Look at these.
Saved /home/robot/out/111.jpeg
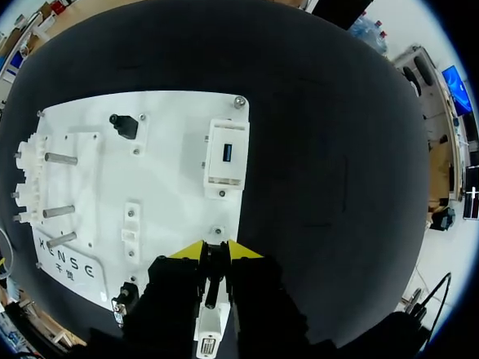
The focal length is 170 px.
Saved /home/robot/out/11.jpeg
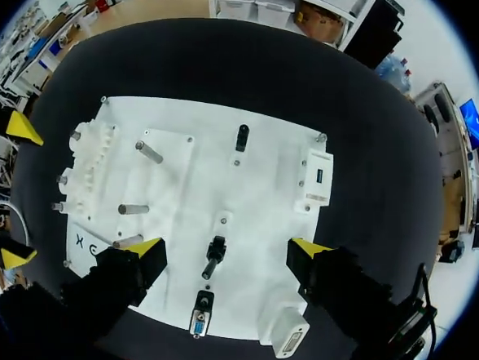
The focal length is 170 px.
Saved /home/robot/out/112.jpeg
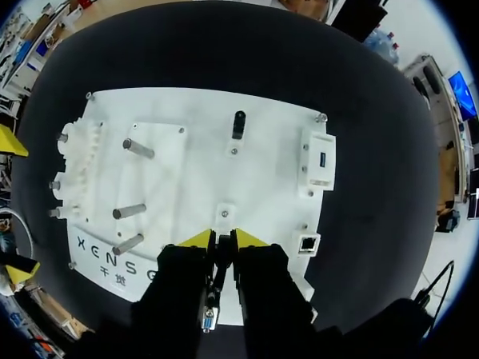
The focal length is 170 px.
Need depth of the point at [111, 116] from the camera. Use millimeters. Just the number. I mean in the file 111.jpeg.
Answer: 84
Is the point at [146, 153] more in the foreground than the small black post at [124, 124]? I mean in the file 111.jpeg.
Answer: no
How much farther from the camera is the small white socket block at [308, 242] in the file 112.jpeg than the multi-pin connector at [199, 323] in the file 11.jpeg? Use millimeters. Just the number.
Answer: 35
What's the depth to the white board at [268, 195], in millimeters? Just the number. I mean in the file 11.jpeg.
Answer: 153
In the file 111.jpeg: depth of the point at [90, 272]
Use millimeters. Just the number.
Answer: 116
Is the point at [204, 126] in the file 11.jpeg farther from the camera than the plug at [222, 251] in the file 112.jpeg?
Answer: yes
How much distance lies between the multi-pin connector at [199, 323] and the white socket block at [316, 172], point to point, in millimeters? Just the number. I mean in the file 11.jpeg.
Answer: 158
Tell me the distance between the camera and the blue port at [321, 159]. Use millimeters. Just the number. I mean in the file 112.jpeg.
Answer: 126
